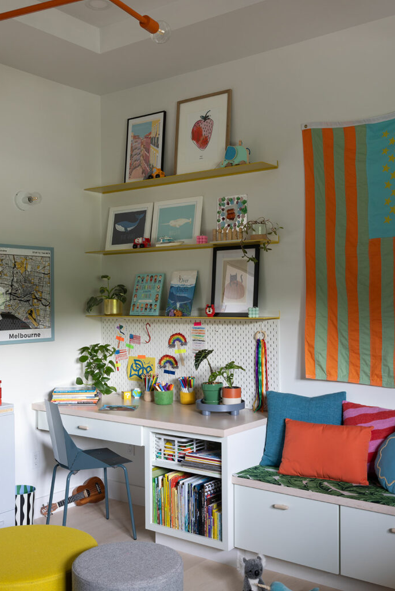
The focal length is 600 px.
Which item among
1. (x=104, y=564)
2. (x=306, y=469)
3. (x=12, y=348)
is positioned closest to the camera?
(x=104, y=564)

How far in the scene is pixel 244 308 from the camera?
11.6ft

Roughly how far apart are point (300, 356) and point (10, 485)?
1761 millimetres

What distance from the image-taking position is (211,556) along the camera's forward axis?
124 inches

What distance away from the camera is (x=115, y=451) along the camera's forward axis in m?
4.22

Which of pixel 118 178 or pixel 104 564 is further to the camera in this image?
pixel 118 178

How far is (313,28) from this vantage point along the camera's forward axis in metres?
3.23

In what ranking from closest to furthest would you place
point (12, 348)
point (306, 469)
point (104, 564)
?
point (104, 564) → point (306, 469) → point (12, 348)

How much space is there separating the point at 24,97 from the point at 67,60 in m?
0.39

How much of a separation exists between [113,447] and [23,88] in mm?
2469

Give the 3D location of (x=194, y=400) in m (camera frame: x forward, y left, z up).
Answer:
(3.77, 0.02, -0.65)

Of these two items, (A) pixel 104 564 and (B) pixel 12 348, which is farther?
(B) pixel 12 348

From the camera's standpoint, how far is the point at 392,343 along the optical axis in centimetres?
301

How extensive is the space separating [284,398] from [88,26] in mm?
2402

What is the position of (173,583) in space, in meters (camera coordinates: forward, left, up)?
(1.95, 0.08, -0.93)

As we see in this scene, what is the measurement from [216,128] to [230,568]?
2490mm

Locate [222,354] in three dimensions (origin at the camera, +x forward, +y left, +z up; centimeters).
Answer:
(367, -15, -36)

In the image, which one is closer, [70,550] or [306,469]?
[70,550]

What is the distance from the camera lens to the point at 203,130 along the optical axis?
3.76 m

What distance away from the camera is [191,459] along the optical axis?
316 centimetres

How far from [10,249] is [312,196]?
1853mm

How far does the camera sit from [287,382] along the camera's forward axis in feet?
11.2

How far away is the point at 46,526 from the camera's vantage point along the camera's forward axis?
2505 millimetres
